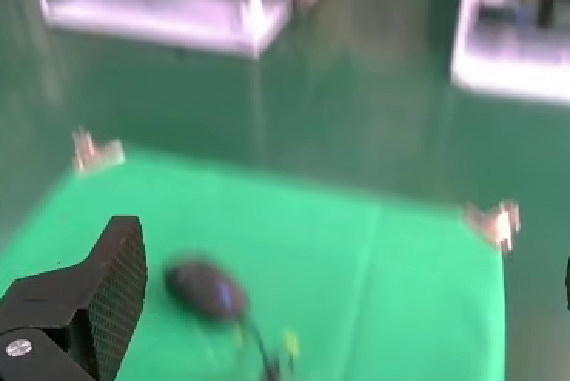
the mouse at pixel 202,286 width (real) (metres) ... 0.053
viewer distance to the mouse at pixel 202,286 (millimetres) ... 677
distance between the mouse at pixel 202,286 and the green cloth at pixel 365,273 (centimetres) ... 17.7
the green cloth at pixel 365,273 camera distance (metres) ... 0.731
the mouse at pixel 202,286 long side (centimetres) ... 9.4
